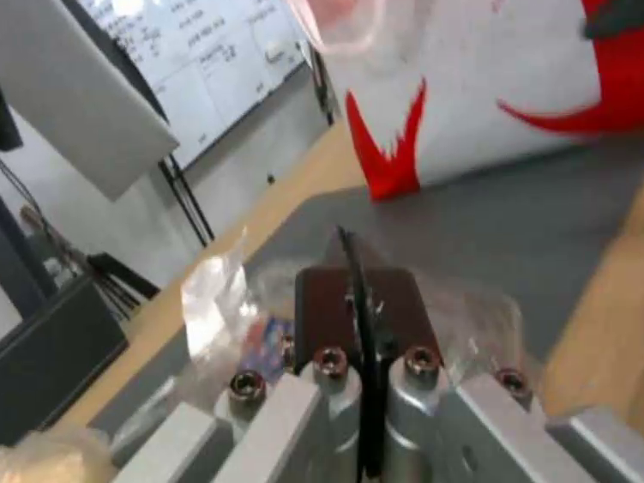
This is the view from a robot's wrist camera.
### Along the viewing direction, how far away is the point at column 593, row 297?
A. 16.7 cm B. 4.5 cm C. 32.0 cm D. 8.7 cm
A

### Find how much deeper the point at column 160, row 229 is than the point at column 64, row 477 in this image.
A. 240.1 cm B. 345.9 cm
A

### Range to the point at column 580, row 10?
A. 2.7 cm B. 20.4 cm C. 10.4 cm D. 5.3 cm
B

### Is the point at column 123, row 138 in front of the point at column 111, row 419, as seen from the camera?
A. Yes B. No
B

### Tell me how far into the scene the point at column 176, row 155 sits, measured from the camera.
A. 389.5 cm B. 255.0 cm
B

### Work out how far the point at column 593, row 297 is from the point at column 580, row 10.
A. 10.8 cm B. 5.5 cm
A

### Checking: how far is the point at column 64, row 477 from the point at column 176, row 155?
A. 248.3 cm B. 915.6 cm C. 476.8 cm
A

